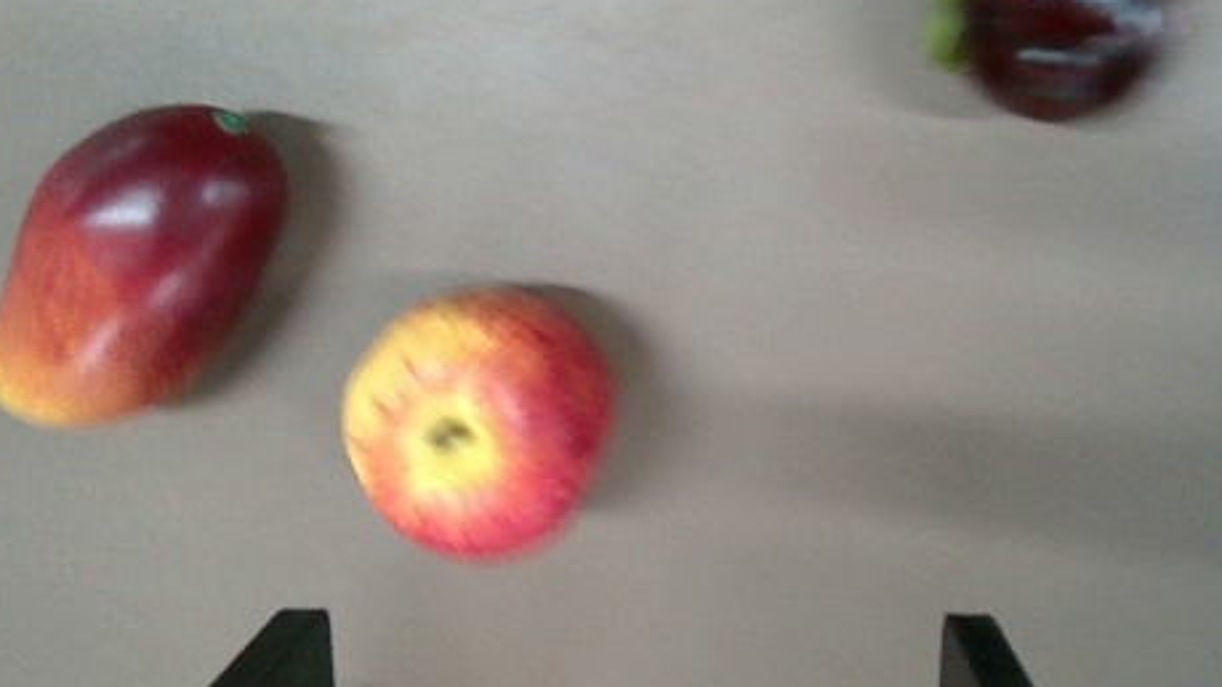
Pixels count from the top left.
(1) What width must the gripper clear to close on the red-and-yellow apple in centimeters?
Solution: 6.9 centimetres
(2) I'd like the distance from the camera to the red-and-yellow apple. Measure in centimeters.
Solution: 27.2 centimetres
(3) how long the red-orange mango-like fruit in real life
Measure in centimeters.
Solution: 10.5 centimetres
